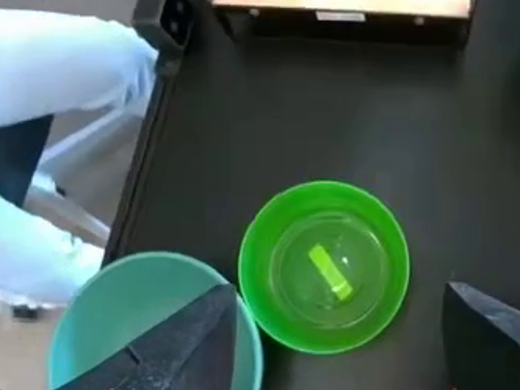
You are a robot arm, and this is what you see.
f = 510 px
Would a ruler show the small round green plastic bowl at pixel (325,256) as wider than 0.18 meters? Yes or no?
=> no
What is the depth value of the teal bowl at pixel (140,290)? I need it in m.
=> It's roughly 0.367 meters from the lens.
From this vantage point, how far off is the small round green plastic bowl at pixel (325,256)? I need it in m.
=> 0.394 meters, roughly.
